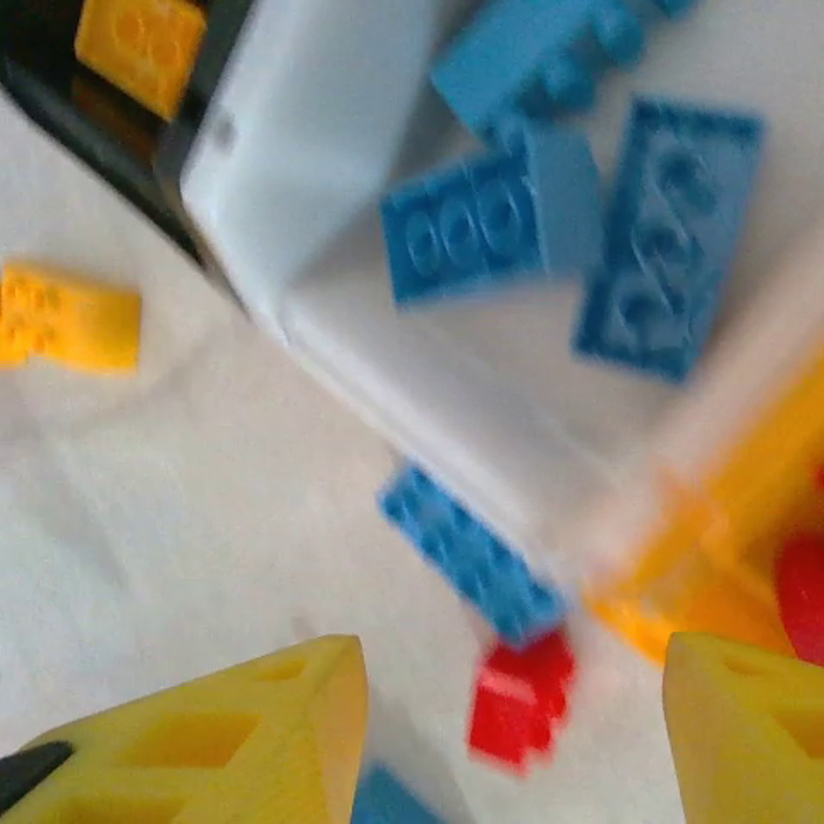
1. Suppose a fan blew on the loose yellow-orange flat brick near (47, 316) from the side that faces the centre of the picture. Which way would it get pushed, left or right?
left
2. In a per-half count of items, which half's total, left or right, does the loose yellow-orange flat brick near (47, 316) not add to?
right
